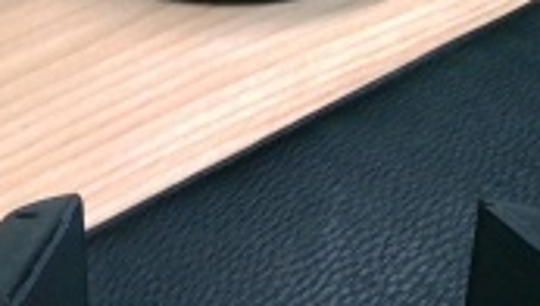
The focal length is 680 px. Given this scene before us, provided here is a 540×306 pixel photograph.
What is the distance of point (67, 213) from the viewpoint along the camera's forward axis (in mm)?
92

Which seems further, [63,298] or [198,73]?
[198,73]

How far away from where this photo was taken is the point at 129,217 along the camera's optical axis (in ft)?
0.498

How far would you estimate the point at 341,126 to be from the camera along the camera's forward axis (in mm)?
174

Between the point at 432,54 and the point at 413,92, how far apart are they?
1.8cm

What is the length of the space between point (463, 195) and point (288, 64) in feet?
0.261

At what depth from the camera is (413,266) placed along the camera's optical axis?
0.144 metres

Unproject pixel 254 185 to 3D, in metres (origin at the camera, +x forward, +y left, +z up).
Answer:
(0.159, 0.004, -0.008)

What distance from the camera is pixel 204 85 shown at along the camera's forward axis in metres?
0.208

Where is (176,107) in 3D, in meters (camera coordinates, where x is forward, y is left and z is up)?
(0.200, 0.028, 0.013)

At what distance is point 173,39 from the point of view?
22.4 centimetres

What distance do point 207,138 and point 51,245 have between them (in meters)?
0.109

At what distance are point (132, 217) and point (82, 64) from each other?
3.16 inches

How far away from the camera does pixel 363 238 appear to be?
0.148m

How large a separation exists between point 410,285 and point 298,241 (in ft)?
0.082

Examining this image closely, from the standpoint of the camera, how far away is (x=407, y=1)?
0.244 metres

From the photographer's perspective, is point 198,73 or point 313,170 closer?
point 313,170

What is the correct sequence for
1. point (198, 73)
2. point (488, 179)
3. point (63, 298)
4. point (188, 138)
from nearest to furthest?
point (63, 298), point (488, 179), point (188, 138), point (198, 73)

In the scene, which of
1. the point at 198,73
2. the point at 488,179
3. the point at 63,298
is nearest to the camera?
the point at 63,298

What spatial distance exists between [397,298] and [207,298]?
3.9 centimetres

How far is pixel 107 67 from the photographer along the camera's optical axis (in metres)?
0.212

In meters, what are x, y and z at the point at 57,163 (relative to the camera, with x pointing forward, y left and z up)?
(0.182, 0.058, -0.003)

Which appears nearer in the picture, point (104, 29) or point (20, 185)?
point (20, 185)
